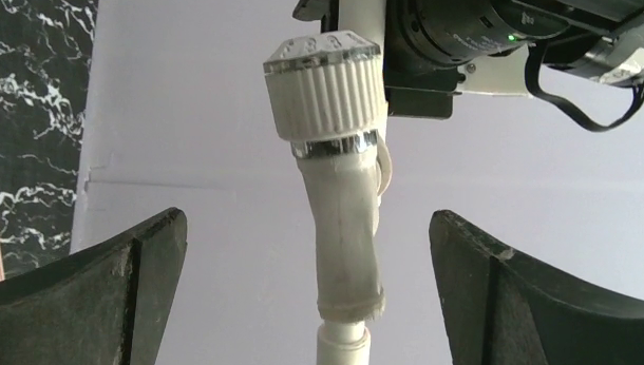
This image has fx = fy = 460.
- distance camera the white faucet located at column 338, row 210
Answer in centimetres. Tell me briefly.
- About 14.7 cm from the camera.
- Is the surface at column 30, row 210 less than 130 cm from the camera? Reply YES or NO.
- YES
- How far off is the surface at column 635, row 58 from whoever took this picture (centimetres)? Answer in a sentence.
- That's 20.4 cm.
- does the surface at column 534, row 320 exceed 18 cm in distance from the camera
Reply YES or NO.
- NO
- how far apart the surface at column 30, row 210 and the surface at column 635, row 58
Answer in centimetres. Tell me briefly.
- Looks like 64.3 cm.
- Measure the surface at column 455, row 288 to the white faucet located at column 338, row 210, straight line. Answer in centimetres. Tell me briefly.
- Best guess: 4.5 cm.
